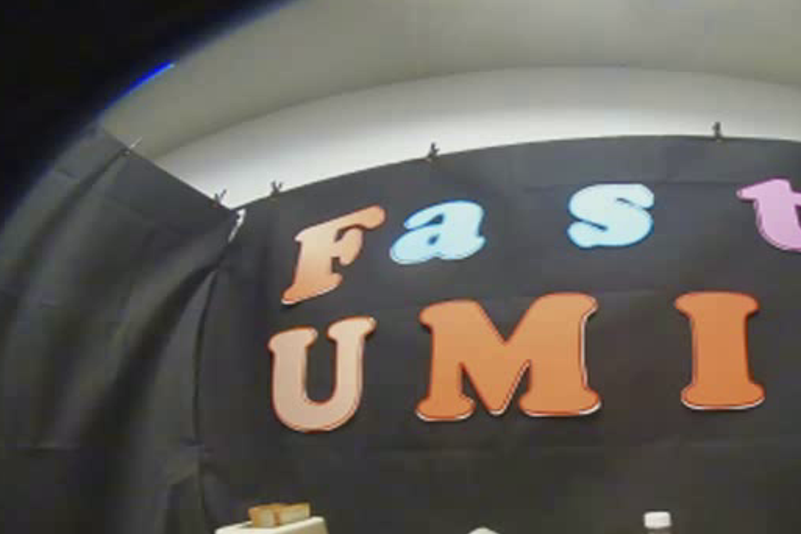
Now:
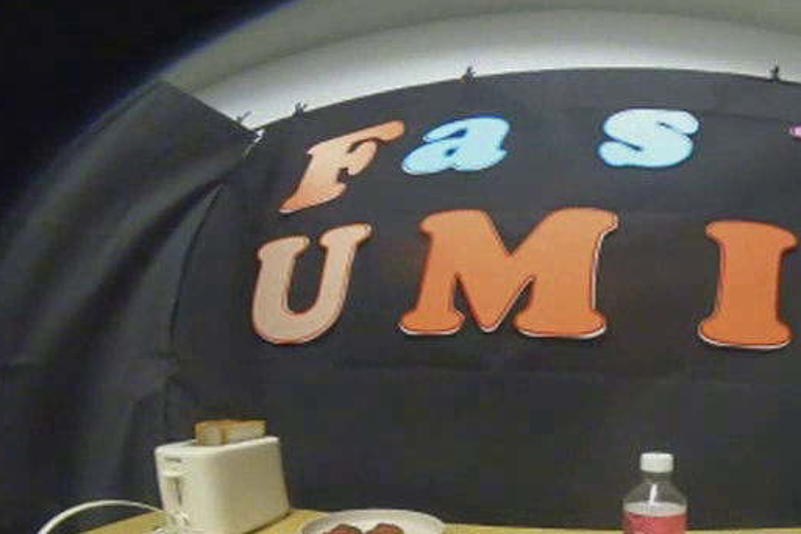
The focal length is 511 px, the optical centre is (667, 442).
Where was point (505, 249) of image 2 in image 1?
[500, 337]
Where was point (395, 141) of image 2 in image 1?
[379, 228]
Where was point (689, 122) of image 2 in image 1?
[645, 195]
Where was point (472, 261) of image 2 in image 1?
[472, 350]
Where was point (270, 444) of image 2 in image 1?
[318, 523]
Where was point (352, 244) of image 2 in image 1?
[358, 336]
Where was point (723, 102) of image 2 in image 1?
[673, 168]
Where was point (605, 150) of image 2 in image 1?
[573, 232]
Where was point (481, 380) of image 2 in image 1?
[497, 458]
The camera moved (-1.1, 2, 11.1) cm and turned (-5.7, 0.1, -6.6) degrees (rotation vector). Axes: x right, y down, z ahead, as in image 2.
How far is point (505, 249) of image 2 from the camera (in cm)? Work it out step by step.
In image 1: (500, 337)
Lens distortion: too large to triangulate
Estimated depth ≈ 76.3 cm
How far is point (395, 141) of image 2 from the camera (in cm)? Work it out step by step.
In image 1: (379, 228)
Lens distortion: too large to triangulate
Estimated depth ≈ 73.7 cm
